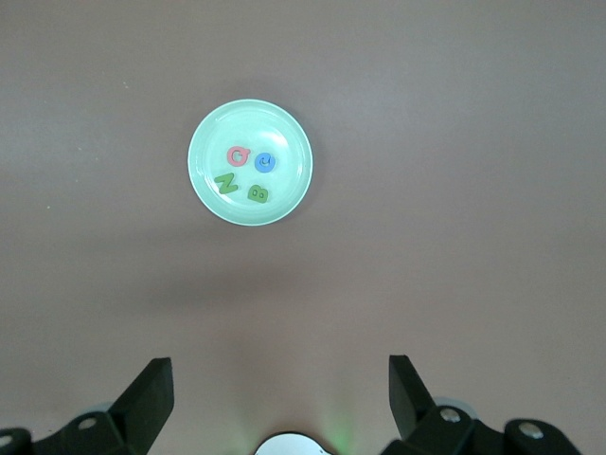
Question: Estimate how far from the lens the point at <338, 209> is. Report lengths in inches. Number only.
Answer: 24.4

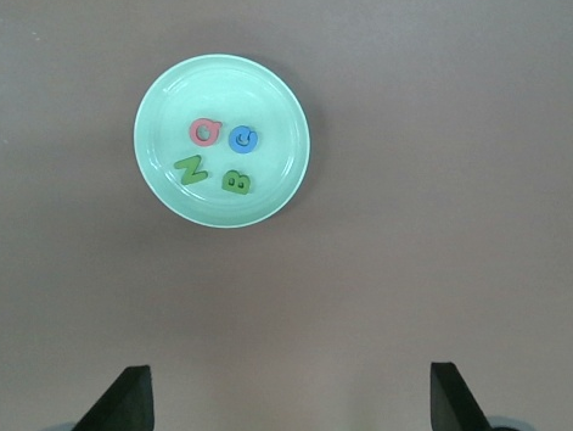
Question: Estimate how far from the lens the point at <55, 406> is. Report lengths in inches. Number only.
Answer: 27.2

